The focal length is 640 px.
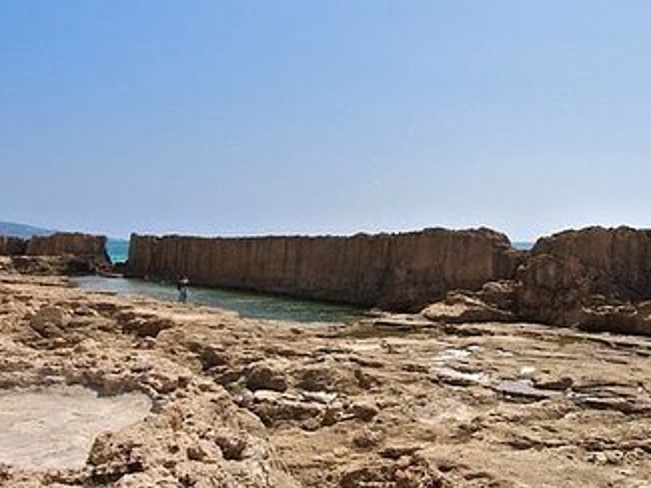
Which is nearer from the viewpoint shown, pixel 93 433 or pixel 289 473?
pixel 93 433

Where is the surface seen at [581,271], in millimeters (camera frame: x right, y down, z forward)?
(10596, 1115, 24822)

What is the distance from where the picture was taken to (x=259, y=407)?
25.5 ft

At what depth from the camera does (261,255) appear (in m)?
43.1

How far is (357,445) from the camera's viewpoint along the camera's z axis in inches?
259

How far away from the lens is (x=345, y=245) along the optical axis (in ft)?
121

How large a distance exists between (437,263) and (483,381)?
2178 centimetres

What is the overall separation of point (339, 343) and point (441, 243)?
63.1 feet

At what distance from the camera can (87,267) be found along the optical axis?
2074 inches

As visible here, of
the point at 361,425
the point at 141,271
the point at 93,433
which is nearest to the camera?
the point at 93,433

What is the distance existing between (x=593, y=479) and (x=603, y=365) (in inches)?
271

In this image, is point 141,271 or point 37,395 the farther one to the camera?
point 141,271

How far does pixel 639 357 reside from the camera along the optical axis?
44.8ft

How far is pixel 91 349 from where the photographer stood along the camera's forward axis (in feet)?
26.5

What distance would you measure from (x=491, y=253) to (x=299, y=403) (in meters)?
22.6

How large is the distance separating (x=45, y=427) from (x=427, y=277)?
88.8 feet

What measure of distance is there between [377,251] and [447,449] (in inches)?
1143

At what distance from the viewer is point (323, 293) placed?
1489 inches

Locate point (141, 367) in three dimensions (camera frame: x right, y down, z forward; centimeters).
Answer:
(-173, 122, 657)

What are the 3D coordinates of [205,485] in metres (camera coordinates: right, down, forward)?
(-0.76, 1.60, 4.32)

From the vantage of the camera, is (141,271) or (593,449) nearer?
(593,449)

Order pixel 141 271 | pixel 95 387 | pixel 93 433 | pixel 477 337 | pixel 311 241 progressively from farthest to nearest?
pixel 141 271 → pixel 311 241 → pixel 477 337 → pixel 95 387 → pixel 93 433

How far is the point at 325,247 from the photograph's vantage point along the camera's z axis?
38.3m
